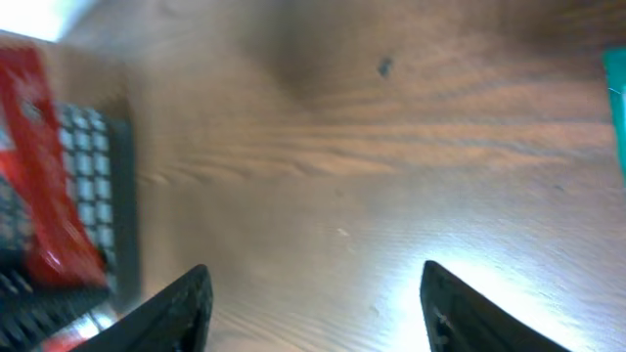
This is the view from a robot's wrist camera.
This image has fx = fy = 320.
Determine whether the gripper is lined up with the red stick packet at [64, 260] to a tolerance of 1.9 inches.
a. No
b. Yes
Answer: a.
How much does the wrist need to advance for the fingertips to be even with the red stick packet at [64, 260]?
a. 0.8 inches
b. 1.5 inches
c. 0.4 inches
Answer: b.
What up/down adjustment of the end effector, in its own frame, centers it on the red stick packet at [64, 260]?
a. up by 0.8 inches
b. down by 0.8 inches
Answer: b.
